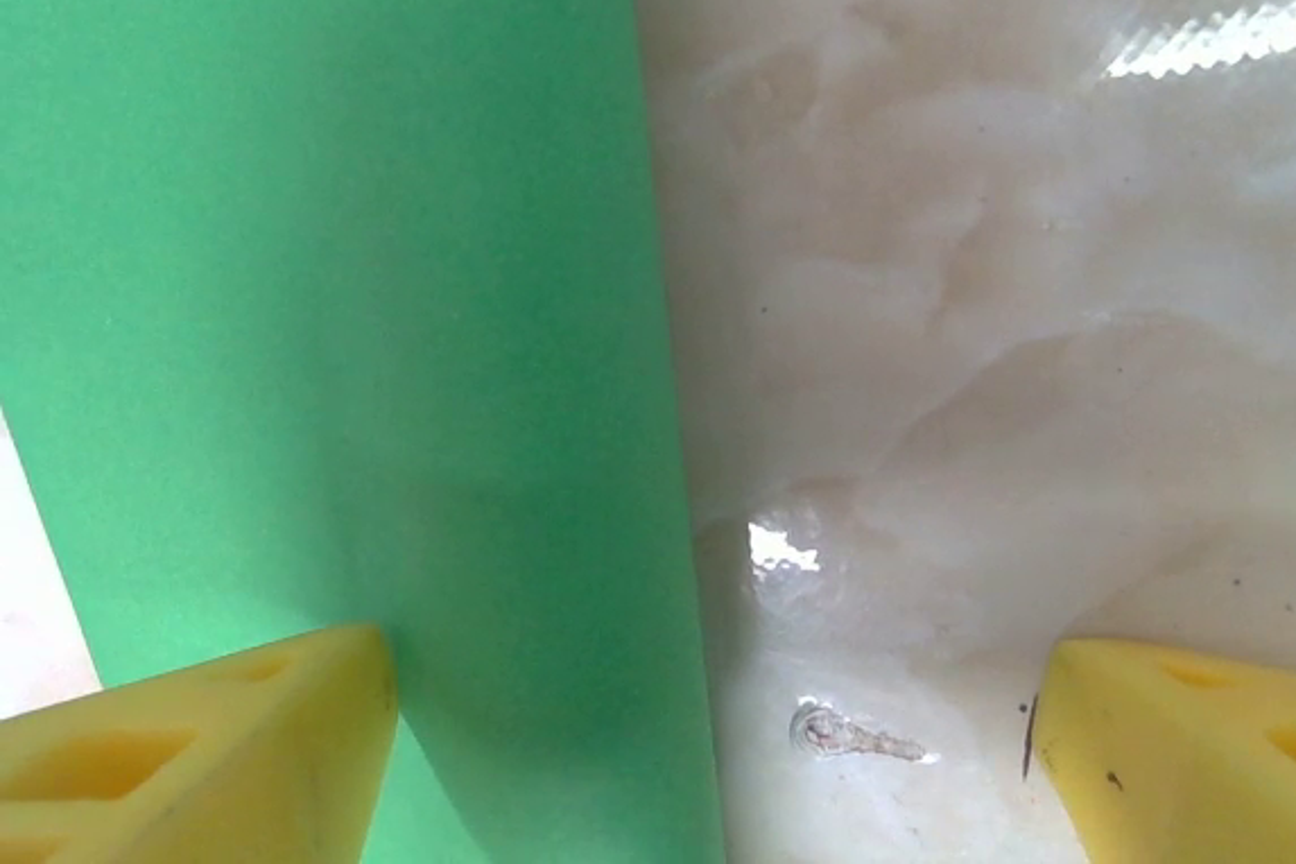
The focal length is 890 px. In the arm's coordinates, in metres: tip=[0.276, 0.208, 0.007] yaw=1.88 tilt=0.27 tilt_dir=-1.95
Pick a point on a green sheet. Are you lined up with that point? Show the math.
Green sheet: at (333, 338)
Where the gripper would land: (734, 653)
Gap right in the image ≈ -0.039 m
Gap up in the image ≈ 0.035 m
Image right, in the arm's axes = (cos(yaw), sin(yaw)) = (cos(1.88), sin(1.88)) = (-0.304, 0.953)
Image up, in the arm's axes = (-sin(yaw), cos(yaw)) = (-0.953, -0.304)
Move = gap right · image right + gap up · image up = -0.039 · (-0.304, 0.953) + 0.035 · (-0.953, -0.304) = (-0.021, -0.048) m
New position = tip + move = (0.276, 0.208) + (-0.021, -0.048) = (0.255, 0.160) m
Length of the move = √((-0.021)² + (-0.048)²) = 0.052 m
Lined up (within 0.02 m)? 0.052 ≥ 0.02, so no
